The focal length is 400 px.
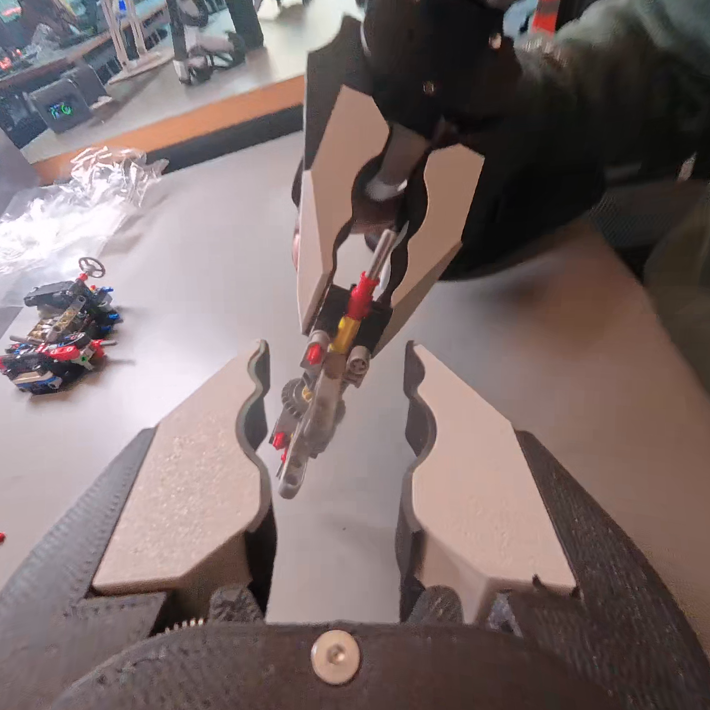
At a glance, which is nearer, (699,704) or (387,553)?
(699,704)

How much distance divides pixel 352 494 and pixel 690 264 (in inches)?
8.62

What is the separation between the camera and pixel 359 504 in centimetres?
20.3

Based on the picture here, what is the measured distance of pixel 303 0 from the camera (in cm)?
105.6

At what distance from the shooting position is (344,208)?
0.166 metres

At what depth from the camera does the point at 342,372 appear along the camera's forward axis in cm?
14.4

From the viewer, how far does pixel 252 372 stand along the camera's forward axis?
11.2 centimetres

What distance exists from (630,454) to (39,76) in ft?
11.934

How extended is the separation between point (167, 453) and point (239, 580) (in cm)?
3.1

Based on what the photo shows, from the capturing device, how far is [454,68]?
7.20 inches

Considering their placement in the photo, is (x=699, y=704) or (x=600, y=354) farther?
(x=600, y=354)

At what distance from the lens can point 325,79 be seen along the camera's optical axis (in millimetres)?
172

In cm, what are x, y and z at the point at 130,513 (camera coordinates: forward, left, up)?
(6.9, 4.1, -2.9)

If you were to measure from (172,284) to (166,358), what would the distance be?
112 mm

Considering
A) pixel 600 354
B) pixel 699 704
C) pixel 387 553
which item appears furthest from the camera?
pixel 600 354

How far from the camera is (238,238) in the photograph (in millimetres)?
435

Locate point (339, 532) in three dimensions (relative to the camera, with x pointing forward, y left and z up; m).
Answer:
(0.196, 0.009, -0.091)

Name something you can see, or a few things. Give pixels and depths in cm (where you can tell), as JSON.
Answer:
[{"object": "partly built car chassis", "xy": [60, 344], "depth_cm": 32.8}, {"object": "clear bag", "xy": [57, 214]}]
